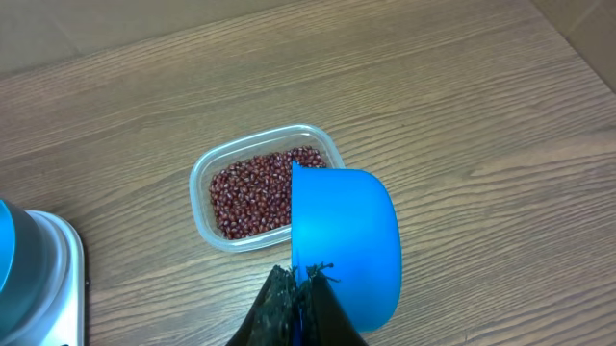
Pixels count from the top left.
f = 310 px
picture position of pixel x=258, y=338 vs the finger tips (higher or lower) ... Lower.
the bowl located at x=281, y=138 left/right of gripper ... Left.
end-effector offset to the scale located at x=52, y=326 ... Left by 26.0 centimeters, down by 20.5 centimeters and forward by 14.9 centimeters.
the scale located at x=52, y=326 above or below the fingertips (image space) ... Below.
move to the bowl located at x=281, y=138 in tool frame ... Left by 2.9 centimeters, down by 4.2 centimeters and forward by 26.4 centimeters.
